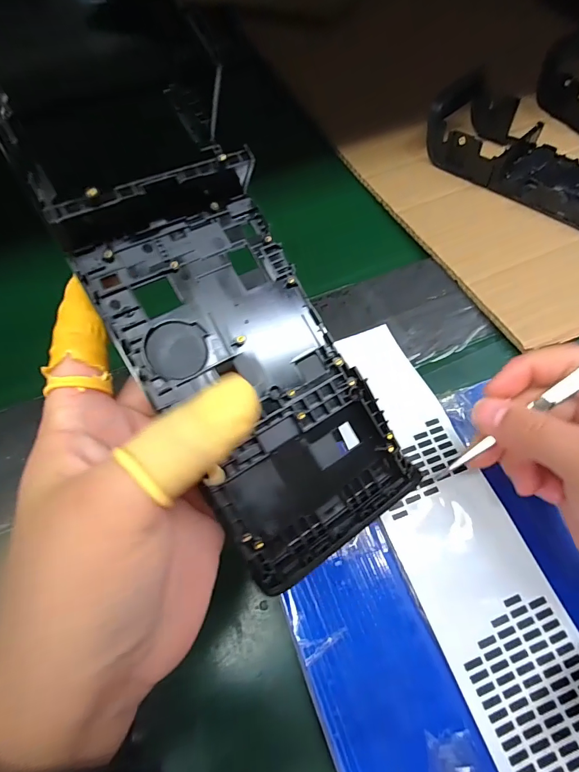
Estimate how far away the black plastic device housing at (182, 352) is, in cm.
14.5
